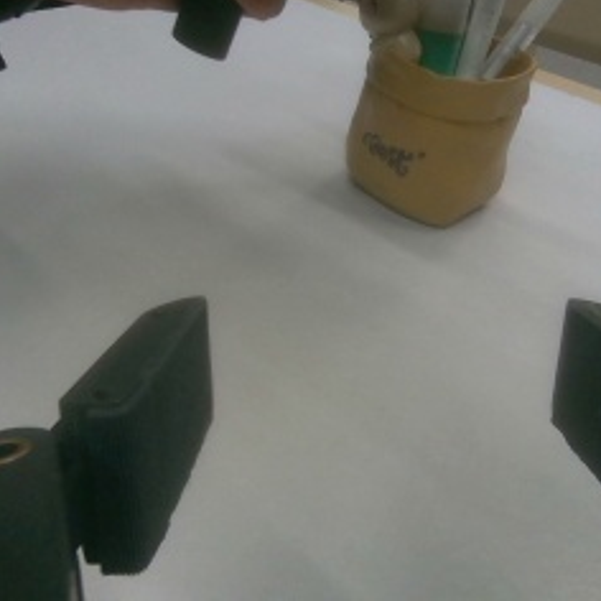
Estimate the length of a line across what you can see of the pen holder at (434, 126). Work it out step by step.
Actual size: about 7.8 cm
Edge pixels: (356, 105), (508, 148)
Apparent size = sqrt((508 - 356)^2 + (148 - 105)^2) = 158 px
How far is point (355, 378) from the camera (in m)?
0.209
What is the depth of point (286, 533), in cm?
16.3
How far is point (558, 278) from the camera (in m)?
0.265
